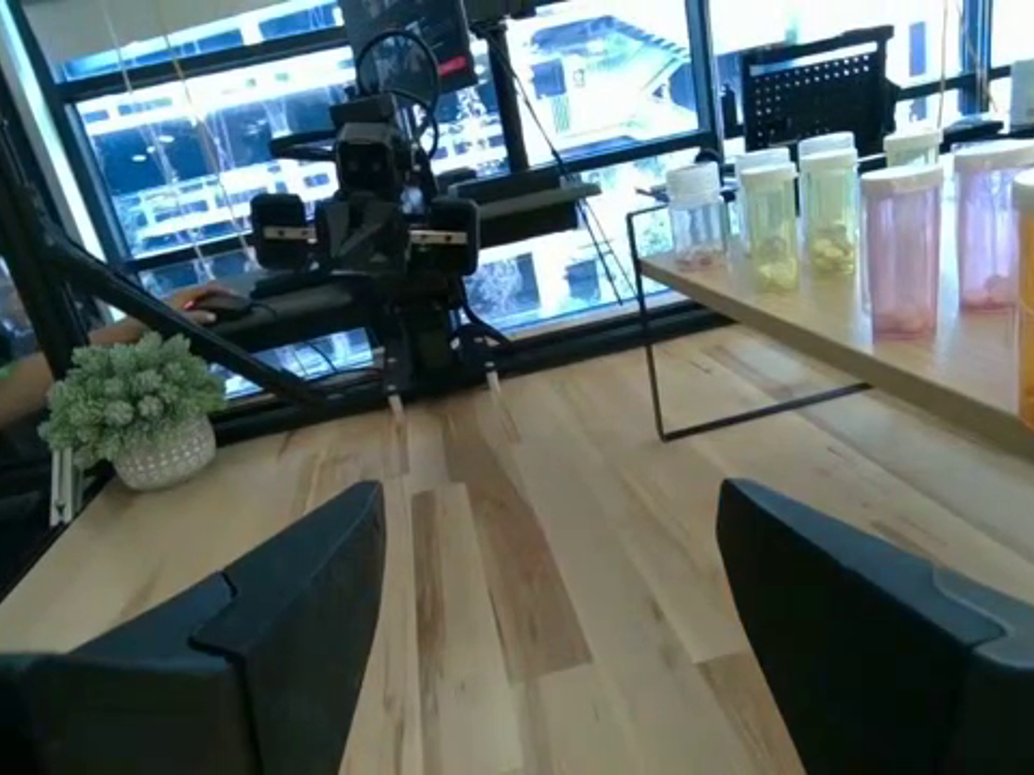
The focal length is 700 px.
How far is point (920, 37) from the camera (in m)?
3.169
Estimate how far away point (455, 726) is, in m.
0.322
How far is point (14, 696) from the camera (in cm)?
3.5
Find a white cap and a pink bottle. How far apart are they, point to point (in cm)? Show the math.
White cap: pixel (1002, 153), depth: about 25.1 cm
Pink bottle: pixel (901, 190), depth: about 24.8 cm
Difference in the image plane: about 4.1 cm
Depth difference = 25.1 - 24.8 = 0.3 cm
Total distance = sqrt(difference in the image plane^2 + depth difference^2) = sqrt(4.1^2 + 0.3^2) = 4.1 cm
